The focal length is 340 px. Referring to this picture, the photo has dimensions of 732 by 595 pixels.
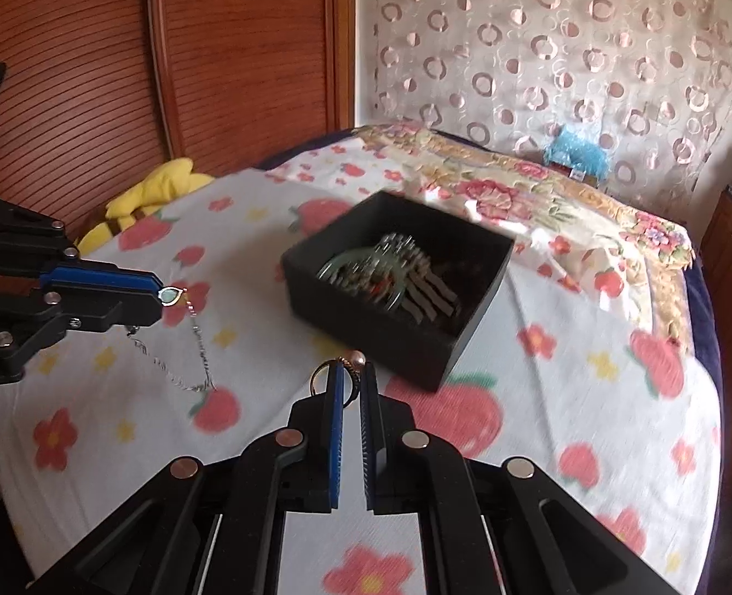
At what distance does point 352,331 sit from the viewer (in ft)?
0.720

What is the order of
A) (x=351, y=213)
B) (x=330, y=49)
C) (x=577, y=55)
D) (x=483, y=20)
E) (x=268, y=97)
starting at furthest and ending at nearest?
1. (x=483, y=20)
2. (x=577, y=55)
3. (x=330, y=49)
4. (x=268, y=97)
5. (x=351, y=213)

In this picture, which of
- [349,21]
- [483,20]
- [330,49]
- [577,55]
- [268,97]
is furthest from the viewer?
[349,21]

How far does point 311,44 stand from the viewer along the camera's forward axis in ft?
3.159

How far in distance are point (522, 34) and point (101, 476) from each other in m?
2.173

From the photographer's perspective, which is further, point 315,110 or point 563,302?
point 315,110

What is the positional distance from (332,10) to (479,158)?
82.6 centimetres

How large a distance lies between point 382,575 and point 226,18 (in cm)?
114.1

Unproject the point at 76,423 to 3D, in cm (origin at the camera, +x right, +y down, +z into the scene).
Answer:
(-21.4, 9.7, 16.9)

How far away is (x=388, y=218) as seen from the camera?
0.303 m

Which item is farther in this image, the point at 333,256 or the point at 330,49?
the point at 330,49

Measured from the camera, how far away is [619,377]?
21.2 centimetres

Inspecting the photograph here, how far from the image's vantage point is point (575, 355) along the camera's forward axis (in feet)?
0.759

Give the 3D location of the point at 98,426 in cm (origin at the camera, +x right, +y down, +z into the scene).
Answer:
(-19.0, 9.5, 17.1)

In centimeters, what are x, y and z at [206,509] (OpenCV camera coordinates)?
(-3.6, 4.9, 6.0)

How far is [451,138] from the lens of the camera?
128.4 cm

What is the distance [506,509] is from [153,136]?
3.286ft

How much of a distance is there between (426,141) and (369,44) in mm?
1160

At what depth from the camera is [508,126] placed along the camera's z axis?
5.518ft

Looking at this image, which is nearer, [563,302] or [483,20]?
[563,302]

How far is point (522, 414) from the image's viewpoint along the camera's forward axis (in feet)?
0.650

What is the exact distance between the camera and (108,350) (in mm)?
220

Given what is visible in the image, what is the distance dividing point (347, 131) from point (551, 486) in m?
1.400
